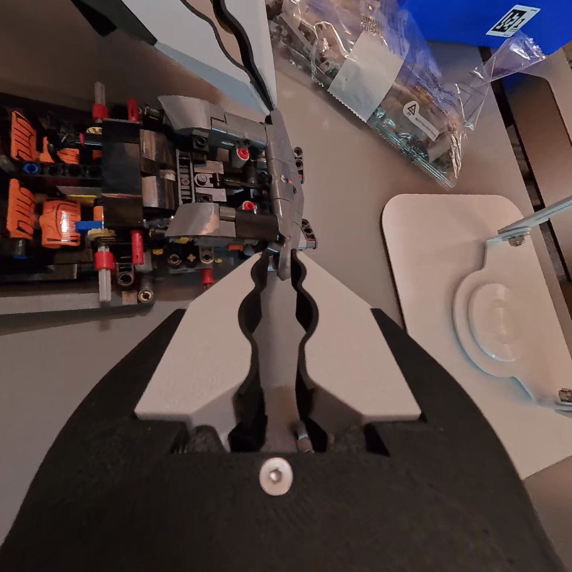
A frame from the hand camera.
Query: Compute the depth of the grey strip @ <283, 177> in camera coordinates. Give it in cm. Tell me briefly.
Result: The depth is 16.1cm.
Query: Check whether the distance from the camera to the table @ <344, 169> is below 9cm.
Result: no
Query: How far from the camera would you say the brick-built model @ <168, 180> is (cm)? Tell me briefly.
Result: Roughly 13.6cm from the viewpoint.
